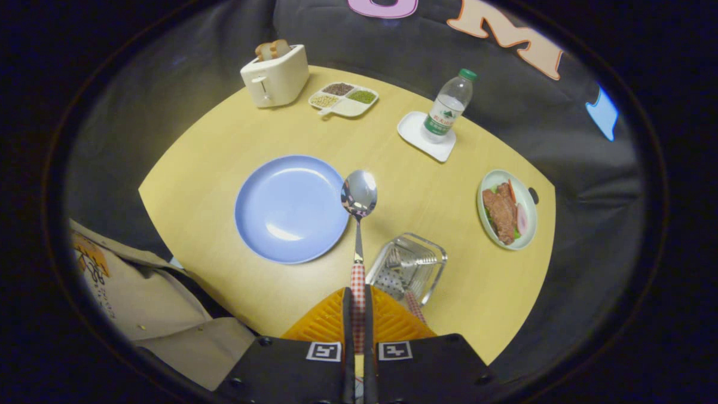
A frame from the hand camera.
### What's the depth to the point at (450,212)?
35 cm

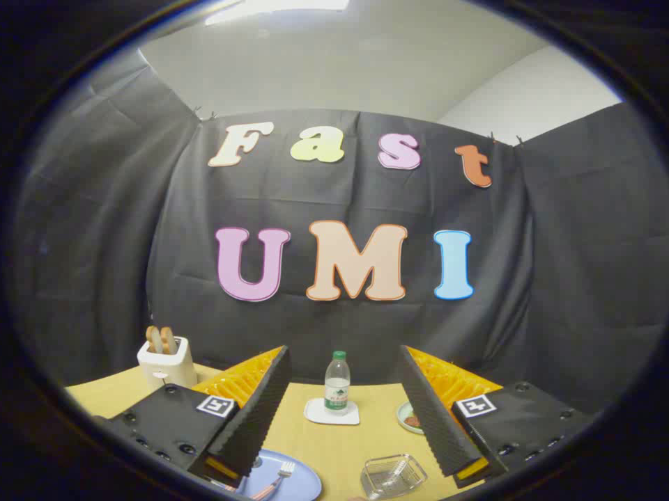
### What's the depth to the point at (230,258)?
75 cm

